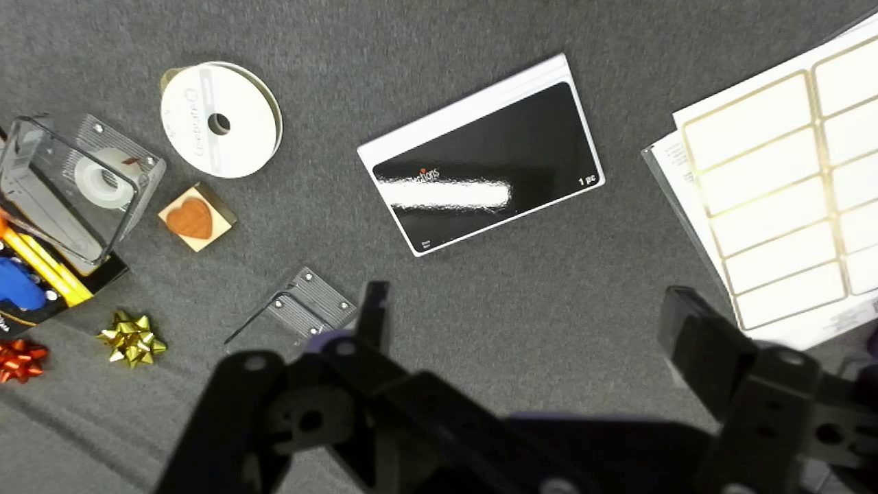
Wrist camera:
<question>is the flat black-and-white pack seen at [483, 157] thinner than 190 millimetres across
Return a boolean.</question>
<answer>true</answer>
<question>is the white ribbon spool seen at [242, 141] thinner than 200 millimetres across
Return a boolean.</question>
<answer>true</answer>
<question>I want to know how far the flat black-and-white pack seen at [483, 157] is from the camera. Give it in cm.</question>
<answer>roughly 46.7 centimetres</answer>
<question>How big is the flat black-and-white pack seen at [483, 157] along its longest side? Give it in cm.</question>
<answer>roughly 20.2 centimetres</answer>
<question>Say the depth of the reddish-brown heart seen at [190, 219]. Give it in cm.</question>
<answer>roughly 48.6 centimetres</answer>
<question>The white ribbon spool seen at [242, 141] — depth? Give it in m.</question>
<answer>roughly 0.449 metres</answer>
